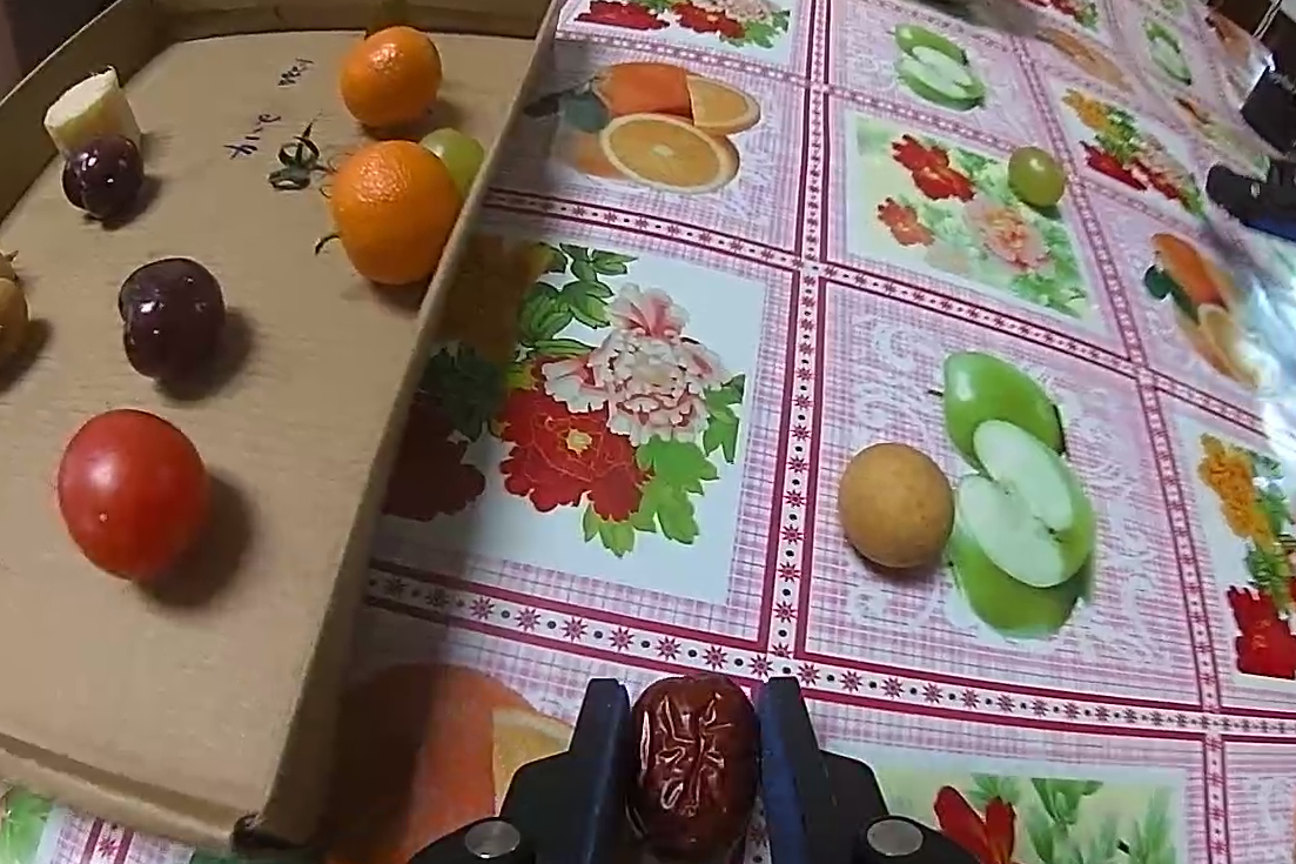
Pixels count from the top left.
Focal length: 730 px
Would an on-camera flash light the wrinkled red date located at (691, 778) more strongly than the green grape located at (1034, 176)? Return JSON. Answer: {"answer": "yes"}
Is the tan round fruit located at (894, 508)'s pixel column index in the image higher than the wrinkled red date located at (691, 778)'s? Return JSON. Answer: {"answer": "yes"}
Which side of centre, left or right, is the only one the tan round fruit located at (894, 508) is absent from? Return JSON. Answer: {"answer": "left"}
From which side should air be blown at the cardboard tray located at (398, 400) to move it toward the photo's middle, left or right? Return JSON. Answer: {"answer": "left"}
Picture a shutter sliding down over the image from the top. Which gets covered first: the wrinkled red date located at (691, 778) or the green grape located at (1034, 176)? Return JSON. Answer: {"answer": "the green grape"}
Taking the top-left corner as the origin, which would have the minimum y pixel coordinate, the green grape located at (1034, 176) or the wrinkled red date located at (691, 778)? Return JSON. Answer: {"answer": "the green grape"}
